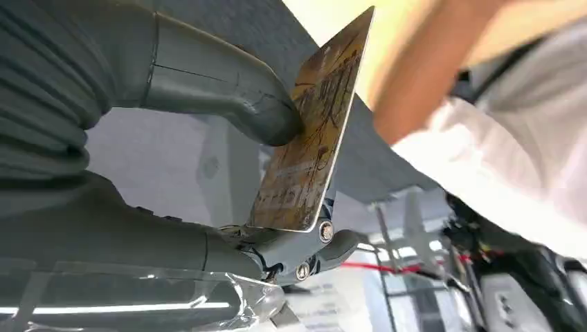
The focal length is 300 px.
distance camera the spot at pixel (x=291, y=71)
Somewhere near 151 cm.
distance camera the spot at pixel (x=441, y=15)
Somewhere near 37 cm.
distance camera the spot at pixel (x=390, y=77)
Somewhere near 46 cm.
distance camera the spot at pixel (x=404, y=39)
Somewhere near 41 cm.
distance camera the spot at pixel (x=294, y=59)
Somewhere near 143 cm.
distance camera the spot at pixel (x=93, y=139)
Somewhere near 175 cm.
